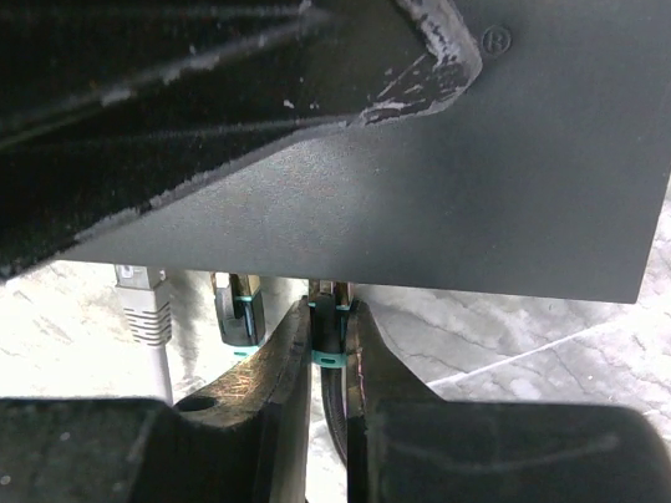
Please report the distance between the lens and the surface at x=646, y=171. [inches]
4 in

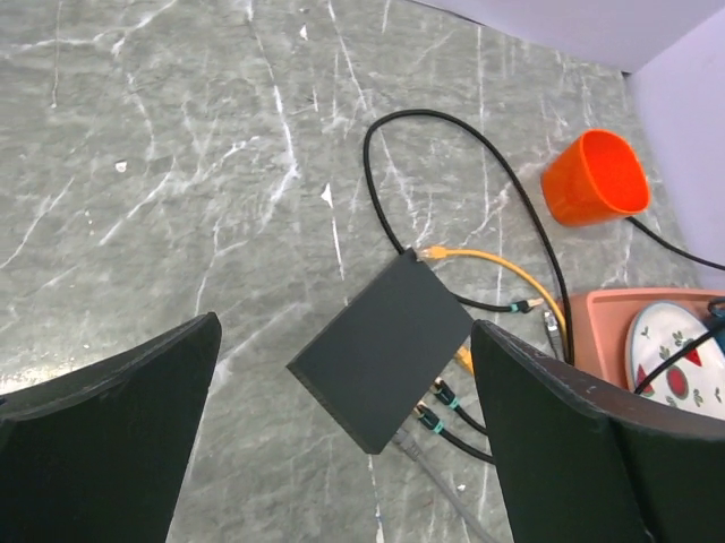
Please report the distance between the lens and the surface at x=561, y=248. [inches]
22 in

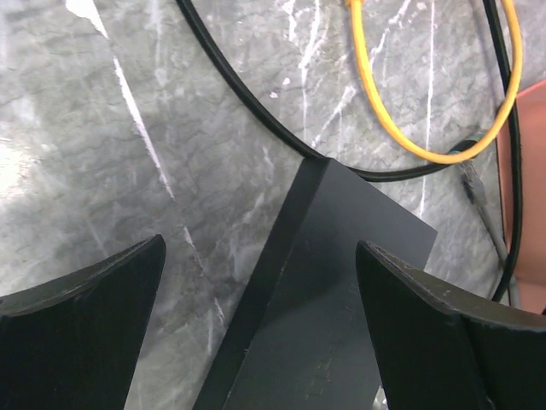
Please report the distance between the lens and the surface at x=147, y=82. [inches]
6 in

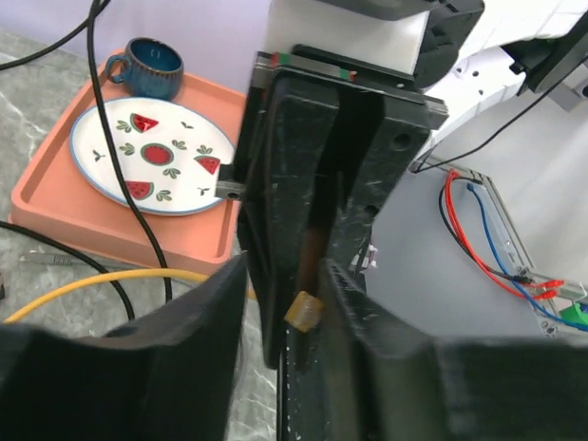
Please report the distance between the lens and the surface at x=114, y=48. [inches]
24 in

